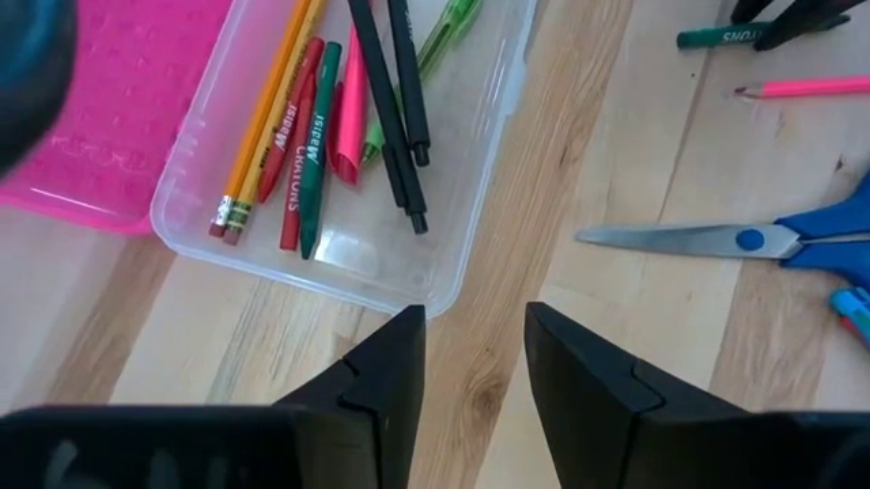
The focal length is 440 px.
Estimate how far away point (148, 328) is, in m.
0.212
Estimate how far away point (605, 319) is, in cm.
20.8
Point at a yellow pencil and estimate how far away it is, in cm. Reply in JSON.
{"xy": [261, 114], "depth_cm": 21.6}
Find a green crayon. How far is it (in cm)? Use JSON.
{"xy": [317, 141], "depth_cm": 20.5}
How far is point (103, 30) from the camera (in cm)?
23.6
